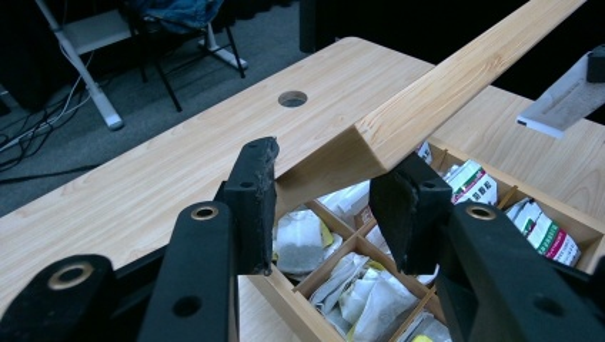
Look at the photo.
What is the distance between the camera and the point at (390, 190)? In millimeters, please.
The depth is 92 mm.

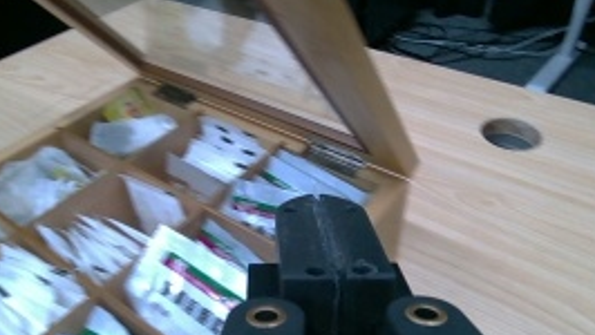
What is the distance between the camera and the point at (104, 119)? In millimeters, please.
The depth is 348 mm.

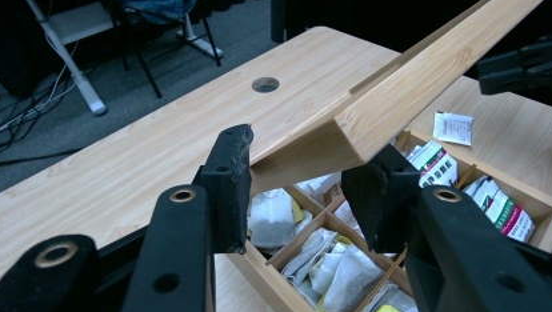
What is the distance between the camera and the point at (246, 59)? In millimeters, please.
The depth is 1882 mm.

